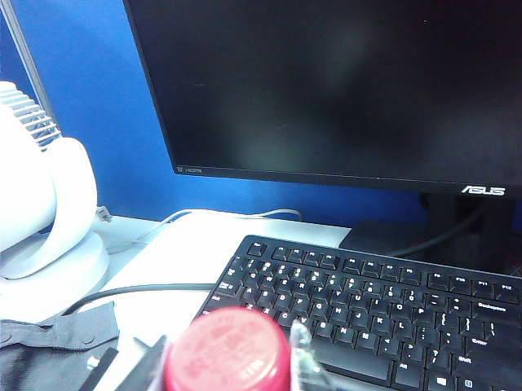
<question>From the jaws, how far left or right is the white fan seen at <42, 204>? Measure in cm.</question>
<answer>My estimate is 27.1 centimetres left.</answer>
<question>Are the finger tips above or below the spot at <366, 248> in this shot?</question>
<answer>The finger tips appear below the spot at <366, 248> in the shot.</answer>
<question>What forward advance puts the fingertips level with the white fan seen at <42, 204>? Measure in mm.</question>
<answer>Close to 313 millimetres.</answer>
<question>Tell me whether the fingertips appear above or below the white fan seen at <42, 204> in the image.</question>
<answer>The fingertips appear below the white fan seen at <42, 204> in the image.</answer>
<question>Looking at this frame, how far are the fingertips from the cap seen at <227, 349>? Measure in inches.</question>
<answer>approx 0.1 inches</answer>
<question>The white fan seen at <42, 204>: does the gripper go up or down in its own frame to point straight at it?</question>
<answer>Shift down.</answer>
